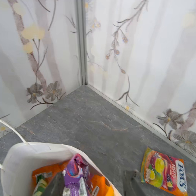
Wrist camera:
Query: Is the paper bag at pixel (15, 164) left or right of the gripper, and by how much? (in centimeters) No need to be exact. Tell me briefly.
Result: Roughly 15 cm to the left.
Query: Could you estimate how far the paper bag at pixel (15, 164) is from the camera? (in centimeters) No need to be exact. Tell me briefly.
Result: Estimated at 26 cm.
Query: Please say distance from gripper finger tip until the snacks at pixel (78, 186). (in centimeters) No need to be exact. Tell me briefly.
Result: Something like 18 cm.
